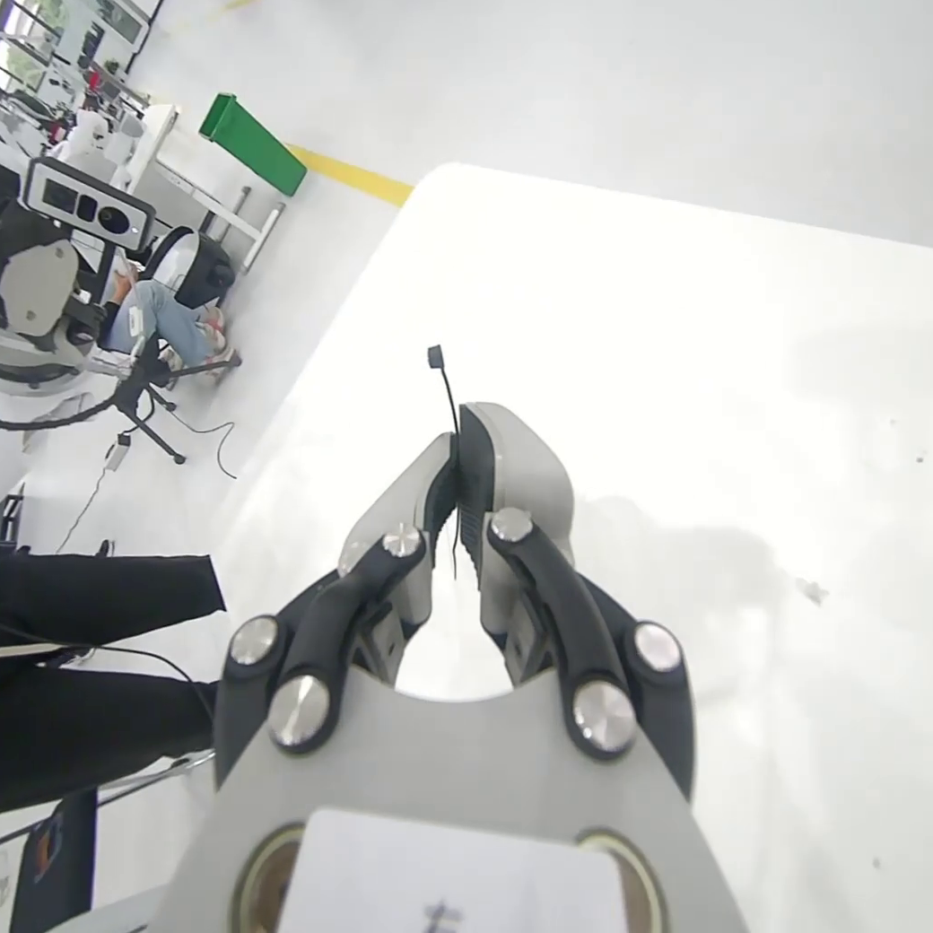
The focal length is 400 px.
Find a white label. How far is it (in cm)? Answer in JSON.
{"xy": [367, 872], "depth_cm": 4.3}
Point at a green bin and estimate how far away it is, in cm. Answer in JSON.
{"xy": [227, 125], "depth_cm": 201.6}
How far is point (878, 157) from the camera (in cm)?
80.1
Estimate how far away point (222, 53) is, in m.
3.942
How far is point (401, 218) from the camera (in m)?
0.498
